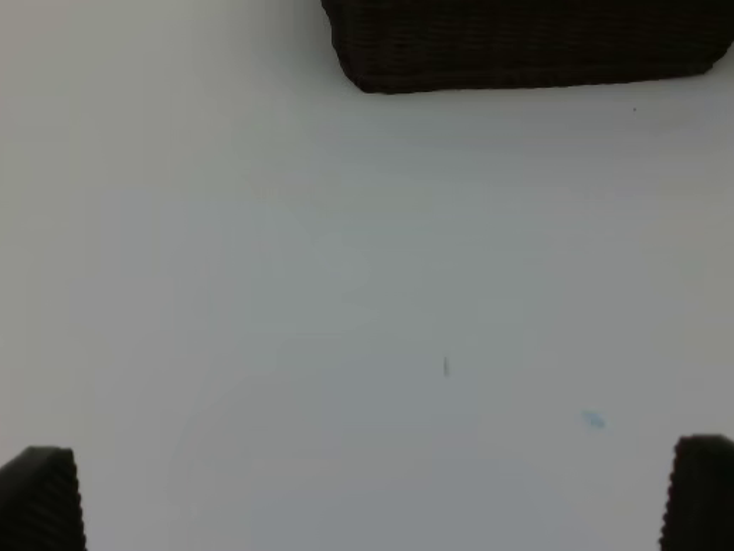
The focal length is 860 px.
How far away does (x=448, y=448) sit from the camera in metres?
0.429

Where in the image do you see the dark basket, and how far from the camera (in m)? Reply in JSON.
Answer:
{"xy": [526, 34], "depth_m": 0.535}

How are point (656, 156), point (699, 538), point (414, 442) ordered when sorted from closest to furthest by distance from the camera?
point (699, 538) < point (414, 442) < point (656, 156)

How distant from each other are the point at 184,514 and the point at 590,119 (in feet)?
1.168

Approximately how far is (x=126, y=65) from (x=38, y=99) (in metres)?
0.063

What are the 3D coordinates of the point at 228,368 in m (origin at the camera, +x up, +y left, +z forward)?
(-0.049, 0.072, 0.450)

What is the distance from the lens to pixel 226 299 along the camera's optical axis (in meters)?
0.476

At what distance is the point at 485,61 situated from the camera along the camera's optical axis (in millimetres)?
554

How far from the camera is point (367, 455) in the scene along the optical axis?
0.424 meters

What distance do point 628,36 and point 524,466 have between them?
0.933 ft

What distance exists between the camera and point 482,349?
1.517 feet

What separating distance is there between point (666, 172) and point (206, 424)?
12.69 inches

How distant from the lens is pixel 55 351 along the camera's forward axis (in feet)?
1.485

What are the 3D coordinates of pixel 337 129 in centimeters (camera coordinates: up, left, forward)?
(9.5, 1.9, 55.7)

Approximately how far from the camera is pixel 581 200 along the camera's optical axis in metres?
0.528

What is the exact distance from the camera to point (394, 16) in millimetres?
513

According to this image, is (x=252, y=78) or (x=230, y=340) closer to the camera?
(x=230, y=340)

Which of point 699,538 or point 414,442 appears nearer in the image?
point 699,538
